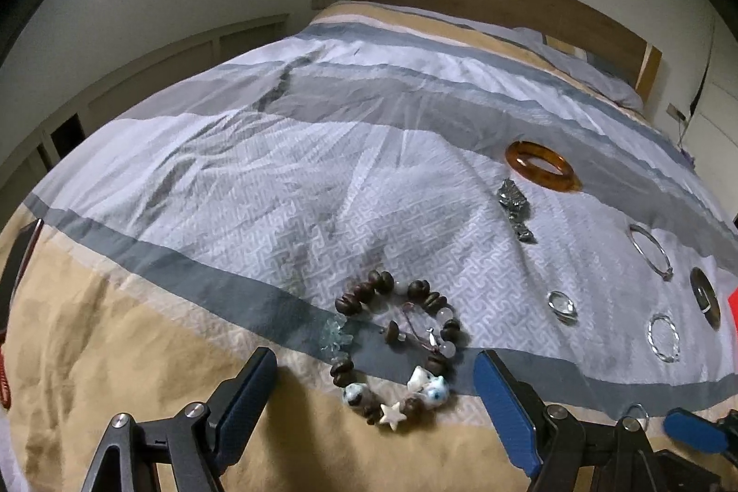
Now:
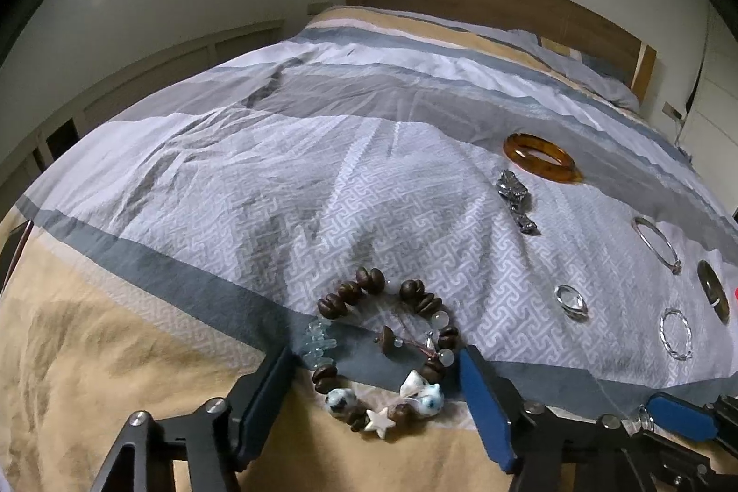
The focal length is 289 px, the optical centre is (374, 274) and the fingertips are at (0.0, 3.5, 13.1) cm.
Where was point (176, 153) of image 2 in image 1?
[192, 159]
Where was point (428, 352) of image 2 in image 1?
[429, 348]
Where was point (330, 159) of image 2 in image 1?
[342, 167]
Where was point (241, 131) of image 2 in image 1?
[254, 136]
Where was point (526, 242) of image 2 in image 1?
[522, 249]
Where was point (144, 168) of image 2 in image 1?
[160, 173]
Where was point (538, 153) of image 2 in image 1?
[538, 161]
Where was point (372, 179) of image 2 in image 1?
[383, 189]
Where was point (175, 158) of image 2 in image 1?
[192, 164]
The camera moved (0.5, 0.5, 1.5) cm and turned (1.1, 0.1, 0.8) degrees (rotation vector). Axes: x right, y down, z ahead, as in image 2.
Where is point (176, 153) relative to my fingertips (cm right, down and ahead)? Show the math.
Same point in image 1: (192, 159)
Lens distortion: too large to triangulate
Depth by eye ≈ 17.0 cm
Right of the camera ≈ -15.4 cm
Down from the camera ≈ -9.4 cm
Offset = (right, down, depth) - fingertips = (-15.4, -9.4, 17.0) - (0.0, 3.5, 13.1) = (-15.4, -12.9, 3.9) cm
Would the fingertips close on that exact spot? no
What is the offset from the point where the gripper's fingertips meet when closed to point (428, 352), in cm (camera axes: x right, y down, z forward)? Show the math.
Same point in image 1: (429, 348)
Lens distortion: small
Corrected for the turn = (429, 348) rotated by (-1.1, -0.1, -0.8) degrees = (430, 353)
Parallax in x = 430 - 428 = 2 px, too small to triangulate
Depth by eye ≈ 10.3 cm
Right of the camera = (x - centre x) · depth / focal length = (428 - 374) · 10.3 / 289 = 1.9 cm
Down from the camera = (y - centre y) · depth / focal length = (352 - 274) · 10.3 / 289 = 2.8 cm
Offset = (right, down, depth) - fingertips = (1.9, 2.8, 10.3) - (0.0, 3.5, 13.1) = (1.9, -0.7, -2.8) cm
Would the fingertips close on that exact spot? maybe
